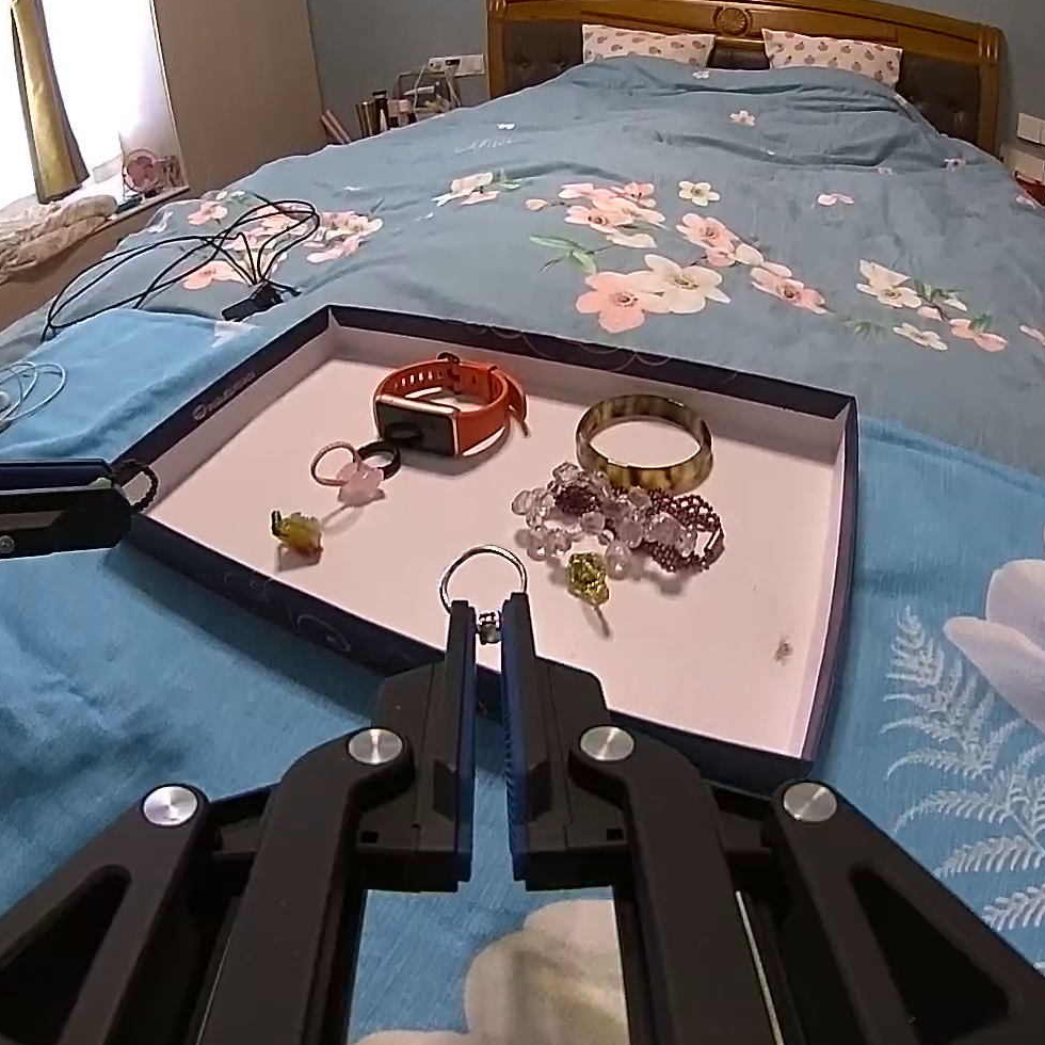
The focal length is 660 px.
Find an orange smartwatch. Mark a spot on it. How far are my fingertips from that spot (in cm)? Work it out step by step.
Where the fingertips would meet: pixel (488, 639), depth ≈ 12.9 cm
Orange smartwatch: pixel (448, 410), depth ≈ 28.9 cm
Forward = object depth − fingertip depth = 28.9 − 12.9 = 16.0 cm
Right of the fingertips ≈ -1.6 cm
Down from the fingertips ≈ -5.8 cm
Straight-line distance = √(forward² + right² + down²) = √(16.0² + (-1.6)² + (-5.8)²) = 17.1 cm
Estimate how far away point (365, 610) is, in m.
0.236
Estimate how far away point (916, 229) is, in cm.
82.0
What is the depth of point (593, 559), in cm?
24.0
